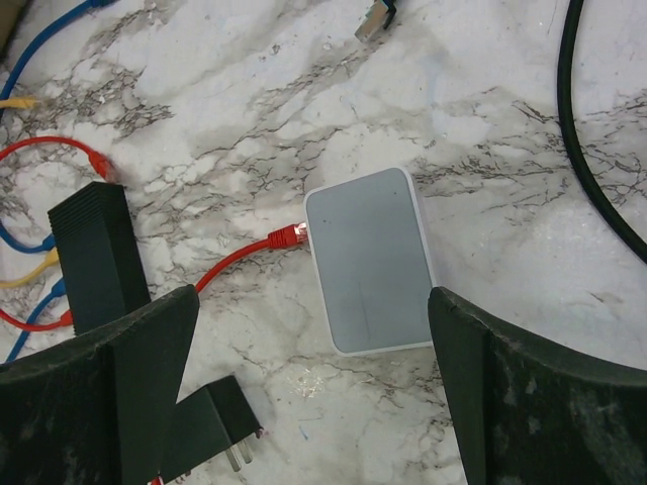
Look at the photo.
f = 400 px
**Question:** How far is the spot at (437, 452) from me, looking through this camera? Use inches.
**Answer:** Roughly 9.2 in.

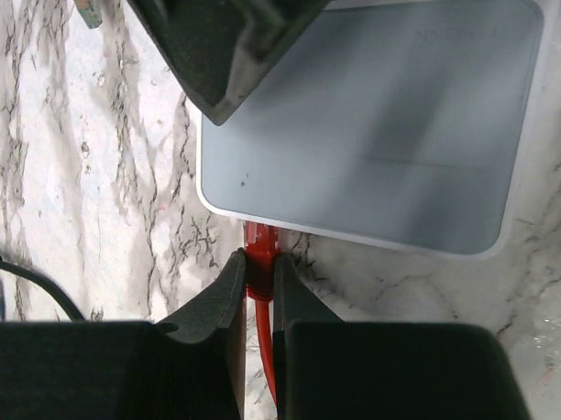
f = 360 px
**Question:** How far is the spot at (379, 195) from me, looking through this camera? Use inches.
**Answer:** Roughly 4.1 in.

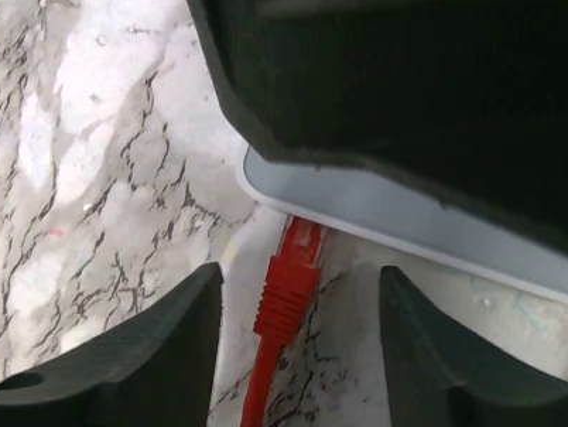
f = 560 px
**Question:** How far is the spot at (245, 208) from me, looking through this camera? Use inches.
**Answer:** Roughly 6.6 in.

